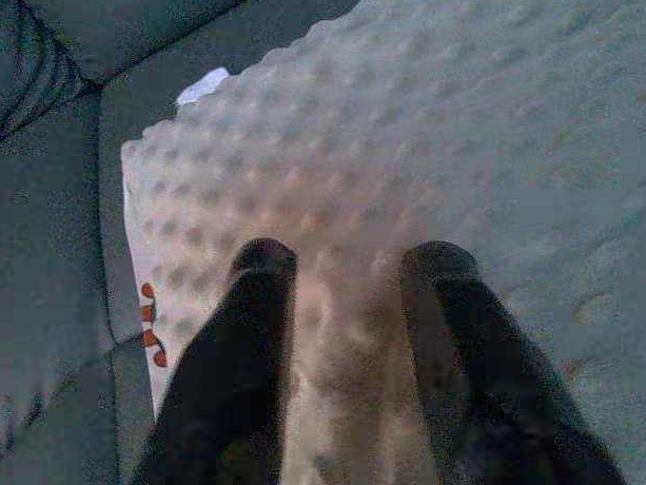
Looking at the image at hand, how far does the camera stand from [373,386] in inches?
4.00

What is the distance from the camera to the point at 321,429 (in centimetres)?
10.1

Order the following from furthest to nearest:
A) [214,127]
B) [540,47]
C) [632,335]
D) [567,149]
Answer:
1. [214,127]
2. [540,47]
3. [567,149]
4. [632,335]

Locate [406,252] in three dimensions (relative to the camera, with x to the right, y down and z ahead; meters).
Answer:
(0.021, 0.003, 0.109)

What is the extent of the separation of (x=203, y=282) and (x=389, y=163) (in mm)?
70

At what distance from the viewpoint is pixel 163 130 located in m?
0.19

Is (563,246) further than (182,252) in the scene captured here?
No

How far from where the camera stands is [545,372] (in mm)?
62

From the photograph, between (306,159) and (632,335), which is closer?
(632,335)

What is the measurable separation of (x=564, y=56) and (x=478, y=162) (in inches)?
1.87

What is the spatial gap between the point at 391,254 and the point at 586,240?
0.154ft

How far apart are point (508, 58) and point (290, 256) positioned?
106 millimetres

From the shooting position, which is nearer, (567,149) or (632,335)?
(632,335)

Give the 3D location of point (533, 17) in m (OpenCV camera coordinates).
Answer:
(0.072, -0.077, 0.146)

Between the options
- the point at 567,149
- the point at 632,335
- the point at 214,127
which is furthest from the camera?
the point at 214,127

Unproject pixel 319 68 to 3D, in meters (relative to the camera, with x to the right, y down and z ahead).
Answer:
(-0.001, -0.069, 0.169)

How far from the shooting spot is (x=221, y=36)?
36.6 cm

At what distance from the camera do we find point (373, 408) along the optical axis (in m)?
0.10

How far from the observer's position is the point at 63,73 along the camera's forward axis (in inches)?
15.87

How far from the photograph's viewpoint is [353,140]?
0.15 metres

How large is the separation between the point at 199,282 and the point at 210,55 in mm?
287

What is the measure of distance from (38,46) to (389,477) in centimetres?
46.6

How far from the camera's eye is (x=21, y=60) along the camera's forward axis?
38.6 cm
